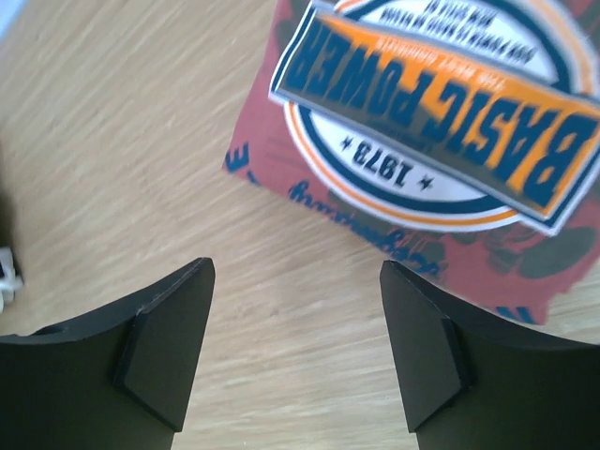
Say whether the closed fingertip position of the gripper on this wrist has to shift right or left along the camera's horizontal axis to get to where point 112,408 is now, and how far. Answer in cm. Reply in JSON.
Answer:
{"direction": "left", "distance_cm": 3.5}

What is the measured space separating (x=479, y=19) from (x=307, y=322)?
0.215 meters

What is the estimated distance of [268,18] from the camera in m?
0.278

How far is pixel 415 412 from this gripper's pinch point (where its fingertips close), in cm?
6.8

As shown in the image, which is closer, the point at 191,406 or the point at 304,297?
the point at 304,297

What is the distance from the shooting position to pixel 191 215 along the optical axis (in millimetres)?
327

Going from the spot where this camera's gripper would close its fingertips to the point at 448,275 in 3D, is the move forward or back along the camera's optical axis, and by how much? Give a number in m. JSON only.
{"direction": "forward", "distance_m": 0.047}

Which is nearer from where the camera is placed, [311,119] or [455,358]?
[455,358]

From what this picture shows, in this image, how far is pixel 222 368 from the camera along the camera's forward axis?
1.043ft

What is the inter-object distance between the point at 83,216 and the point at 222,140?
0.217m

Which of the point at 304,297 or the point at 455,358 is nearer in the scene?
the point at 455,358

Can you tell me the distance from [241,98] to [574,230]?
0.239 meters

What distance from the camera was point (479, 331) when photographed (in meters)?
0.075

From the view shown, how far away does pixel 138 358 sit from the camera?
0.271ft

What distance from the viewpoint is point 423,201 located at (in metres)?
0.194

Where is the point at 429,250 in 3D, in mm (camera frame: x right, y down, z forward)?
(69, 14, 198)

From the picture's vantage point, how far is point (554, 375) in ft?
0.159

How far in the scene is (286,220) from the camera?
0.278 metres

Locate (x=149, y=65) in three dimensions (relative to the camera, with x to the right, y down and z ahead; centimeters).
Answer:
(-14.4, -15.1, 34.6)

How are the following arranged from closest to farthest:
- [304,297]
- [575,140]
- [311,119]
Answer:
1. [575,140]
2. [311,119]
3. [304,297]

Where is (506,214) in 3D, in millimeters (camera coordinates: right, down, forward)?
(100, -5, 177)

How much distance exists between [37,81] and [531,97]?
529mm

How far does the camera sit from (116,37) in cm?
36.8

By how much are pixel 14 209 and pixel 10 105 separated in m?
0.138

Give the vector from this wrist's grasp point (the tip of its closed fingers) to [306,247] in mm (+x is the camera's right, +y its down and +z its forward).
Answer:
(6, -1, 122)

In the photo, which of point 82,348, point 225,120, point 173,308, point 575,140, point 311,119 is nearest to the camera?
point 82,348

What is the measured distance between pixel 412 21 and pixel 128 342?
19.8 centimetres
